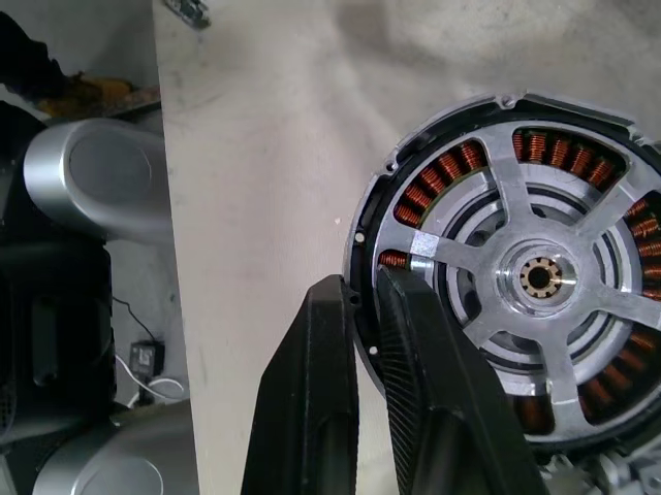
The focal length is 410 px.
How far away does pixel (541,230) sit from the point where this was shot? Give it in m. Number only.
0.090

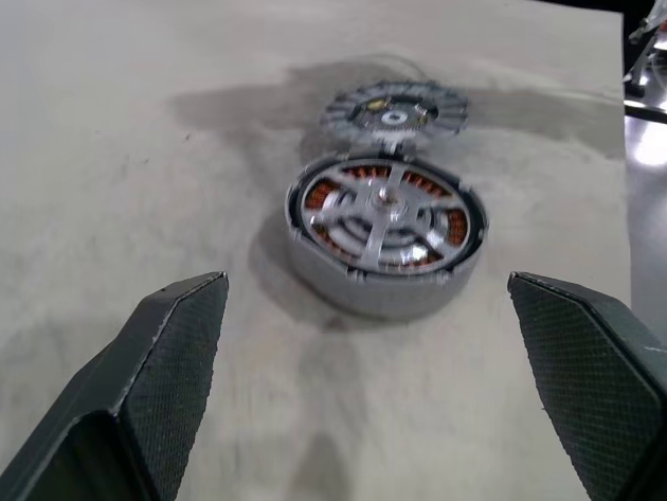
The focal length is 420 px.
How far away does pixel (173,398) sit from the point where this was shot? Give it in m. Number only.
0.072

